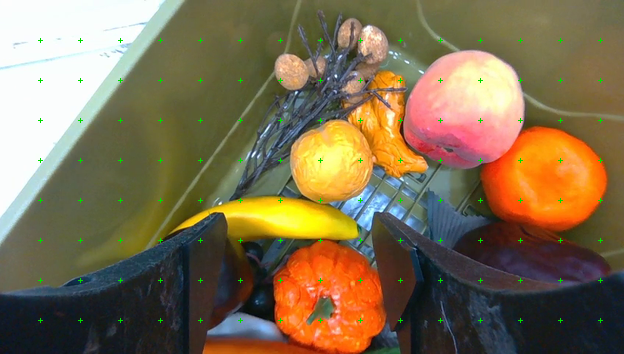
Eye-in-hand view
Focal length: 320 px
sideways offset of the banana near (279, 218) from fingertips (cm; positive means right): -1.7
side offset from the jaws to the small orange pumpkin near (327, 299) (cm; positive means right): 1.5
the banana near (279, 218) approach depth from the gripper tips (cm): 4.1
